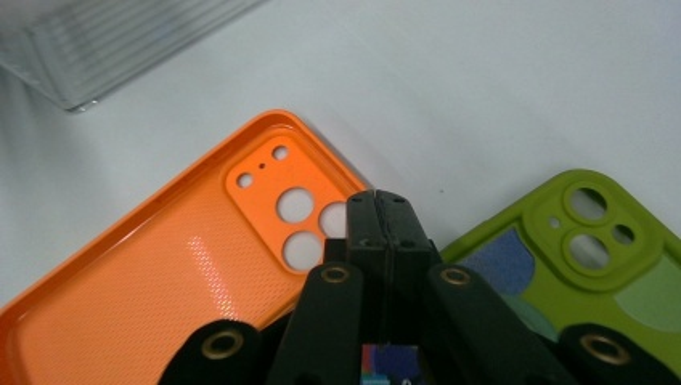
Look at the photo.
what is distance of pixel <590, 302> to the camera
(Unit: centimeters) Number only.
11.2

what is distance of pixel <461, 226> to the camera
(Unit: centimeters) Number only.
13.8

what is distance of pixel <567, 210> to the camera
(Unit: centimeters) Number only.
12.2

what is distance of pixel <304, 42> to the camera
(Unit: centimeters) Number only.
18.8

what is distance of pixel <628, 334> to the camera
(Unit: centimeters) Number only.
10.7

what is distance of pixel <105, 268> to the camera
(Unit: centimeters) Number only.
15.3

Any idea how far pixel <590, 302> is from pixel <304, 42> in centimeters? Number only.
17.2

